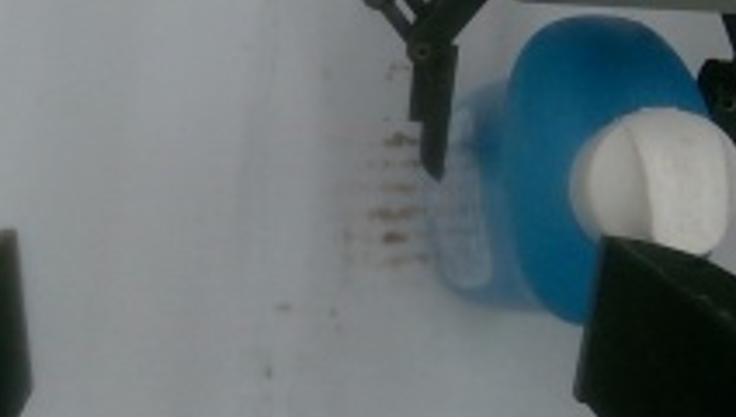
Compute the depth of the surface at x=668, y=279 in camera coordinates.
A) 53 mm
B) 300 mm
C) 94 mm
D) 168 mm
C
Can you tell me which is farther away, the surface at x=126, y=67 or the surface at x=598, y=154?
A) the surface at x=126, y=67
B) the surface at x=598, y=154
A
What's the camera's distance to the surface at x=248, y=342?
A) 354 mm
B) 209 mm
A
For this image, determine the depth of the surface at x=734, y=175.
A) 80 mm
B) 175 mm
B
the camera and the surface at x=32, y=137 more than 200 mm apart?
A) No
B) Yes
B
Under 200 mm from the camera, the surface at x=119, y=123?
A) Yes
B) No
B
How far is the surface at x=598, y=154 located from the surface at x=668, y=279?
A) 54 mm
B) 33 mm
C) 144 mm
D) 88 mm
D
